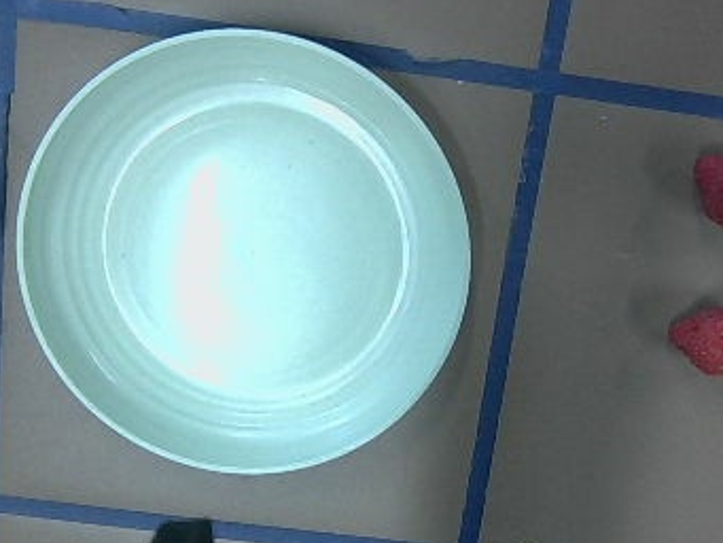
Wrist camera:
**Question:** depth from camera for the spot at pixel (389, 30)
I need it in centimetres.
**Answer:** 43.7cm.

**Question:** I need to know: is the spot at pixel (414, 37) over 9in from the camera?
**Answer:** Yes.

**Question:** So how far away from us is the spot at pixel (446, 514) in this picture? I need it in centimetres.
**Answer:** 48.6cm.

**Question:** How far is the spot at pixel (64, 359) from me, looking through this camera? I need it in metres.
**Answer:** 0.450m.

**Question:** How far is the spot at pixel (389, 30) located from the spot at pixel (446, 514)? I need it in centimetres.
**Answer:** 23.2cm.

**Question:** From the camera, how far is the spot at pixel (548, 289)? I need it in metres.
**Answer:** 0.459m.

